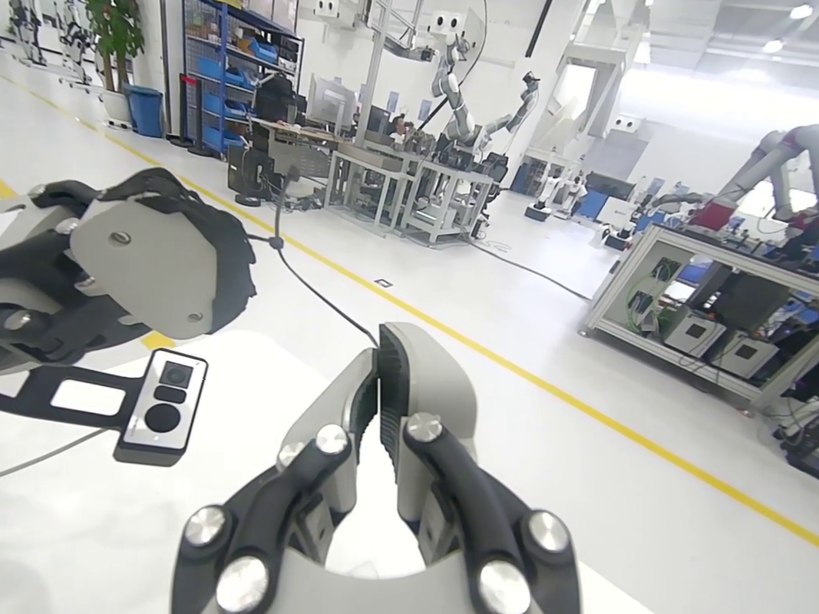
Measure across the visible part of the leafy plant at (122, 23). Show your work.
Real span ≈ 52.5 cm
Edge pixels: (93, 30), (139, 20)
Apparent span = sqrt((139 - 93)^2 + (30 - 20)^2) = 47 px
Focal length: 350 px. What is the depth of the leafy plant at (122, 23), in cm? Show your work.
Distance = focal length * real span / apparent span = 350 * 52.5 / 47 = 391.0 cm
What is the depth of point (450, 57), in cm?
317.9
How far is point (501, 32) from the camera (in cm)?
496.5
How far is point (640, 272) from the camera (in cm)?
257.6
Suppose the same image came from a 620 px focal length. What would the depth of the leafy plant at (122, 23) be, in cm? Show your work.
Distance = focal length * real span / apparent span = 620 * 52.5 / 47 = 692.6 cm
